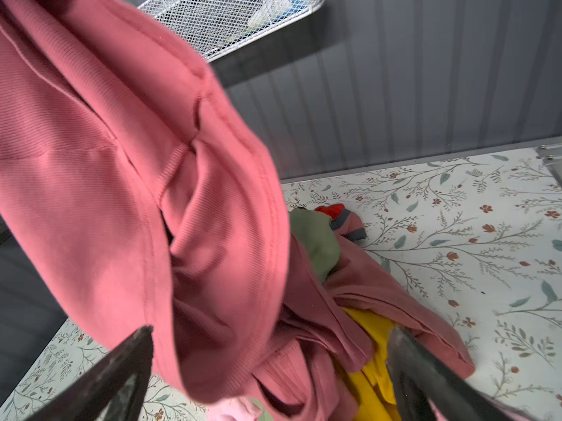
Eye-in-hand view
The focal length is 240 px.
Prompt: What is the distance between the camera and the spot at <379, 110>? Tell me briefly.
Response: Looks like 0.521 meters.

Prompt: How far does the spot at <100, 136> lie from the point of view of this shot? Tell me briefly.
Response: Depth: 0.150 meters.

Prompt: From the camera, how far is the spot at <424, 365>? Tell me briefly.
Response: Depth: 0.080 meters.

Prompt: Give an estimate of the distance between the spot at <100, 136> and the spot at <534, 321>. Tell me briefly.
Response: Best guess: 0.489 meters.

